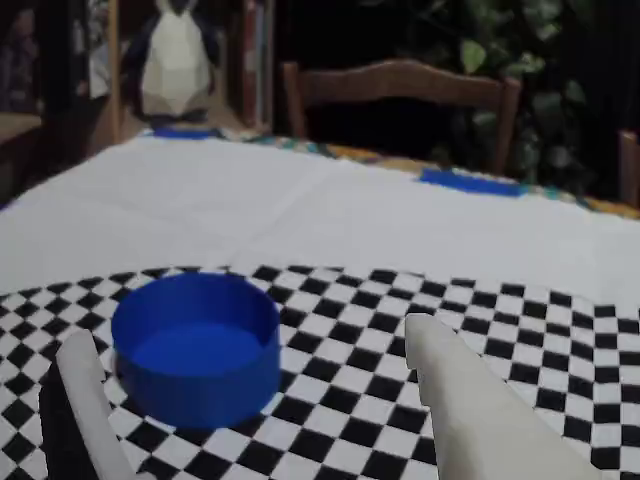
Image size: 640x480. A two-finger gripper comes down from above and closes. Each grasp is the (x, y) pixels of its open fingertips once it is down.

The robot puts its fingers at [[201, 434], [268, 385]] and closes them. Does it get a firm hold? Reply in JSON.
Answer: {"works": false, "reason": "finger_hits_object"}

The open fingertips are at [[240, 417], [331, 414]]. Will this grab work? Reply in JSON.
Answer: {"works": false, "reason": "finger_hits_object"}

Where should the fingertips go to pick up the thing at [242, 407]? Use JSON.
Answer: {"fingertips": [[103, 333], [163, 357]]}

